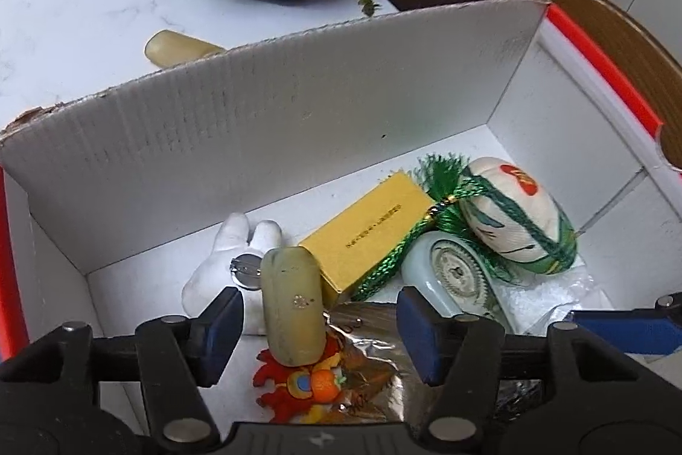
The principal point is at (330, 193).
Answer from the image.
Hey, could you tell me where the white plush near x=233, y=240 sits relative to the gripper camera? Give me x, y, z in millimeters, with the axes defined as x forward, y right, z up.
(212, -42, -24)

